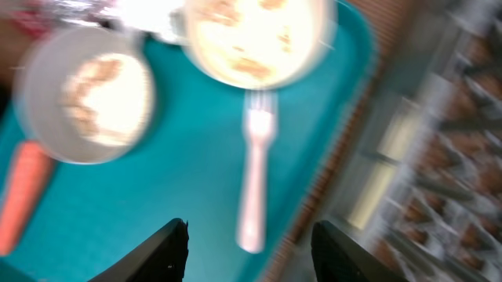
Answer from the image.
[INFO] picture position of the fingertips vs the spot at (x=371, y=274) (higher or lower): Higher.
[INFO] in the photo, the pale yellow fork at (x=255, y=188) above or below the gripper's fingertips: Above.
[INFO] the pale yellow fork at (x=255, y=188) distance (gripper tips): 149 millimetres.
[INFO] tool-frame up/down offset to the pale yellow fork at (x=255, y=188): Down by 72 millimetres.
